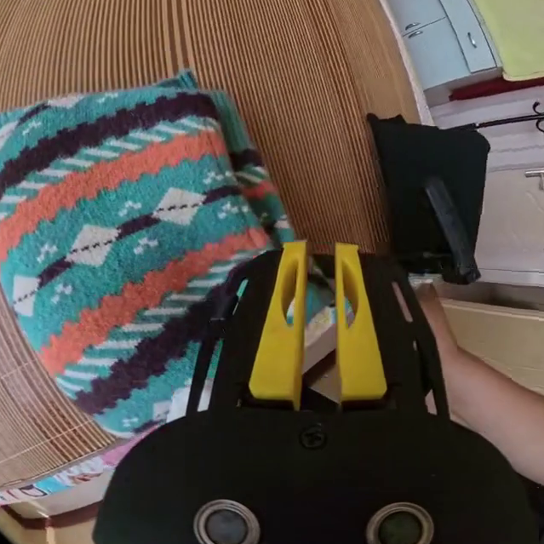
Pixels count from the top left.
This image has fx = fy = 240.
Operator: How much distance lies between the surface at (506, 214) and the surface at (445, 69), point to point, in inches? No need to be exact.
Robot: 47 inches
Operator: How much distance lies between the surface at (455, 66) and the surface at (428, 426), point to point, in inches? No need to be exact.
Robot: 68 inches
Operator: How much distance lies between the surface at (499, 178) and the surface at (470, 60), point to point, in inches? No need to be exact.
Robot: 36 inches
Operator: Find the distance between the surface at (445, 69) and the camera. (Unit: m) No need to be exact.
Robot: 0.82 meters
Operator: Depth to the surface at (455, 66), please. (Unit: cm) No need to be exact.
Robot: 76 centimeters
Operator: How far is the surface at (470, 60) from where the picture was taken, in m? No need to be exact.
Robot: 0.67 meters
